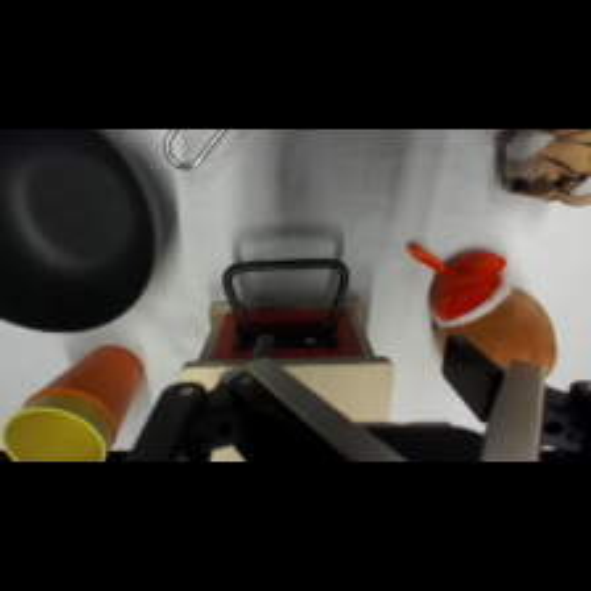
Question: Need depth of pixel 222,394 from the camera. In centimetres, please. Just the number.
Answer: 10.7

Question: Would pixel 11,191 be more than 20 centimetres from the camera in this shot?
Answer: Yep

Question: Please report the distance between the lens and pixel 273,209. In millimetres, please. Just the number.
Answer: 292

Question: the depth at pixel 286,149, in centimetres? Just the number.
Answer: 27.2

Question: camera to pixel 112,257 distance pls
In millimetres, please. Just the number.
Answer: 301

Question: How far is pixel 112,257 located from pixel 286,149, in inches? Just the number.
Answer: 7.5

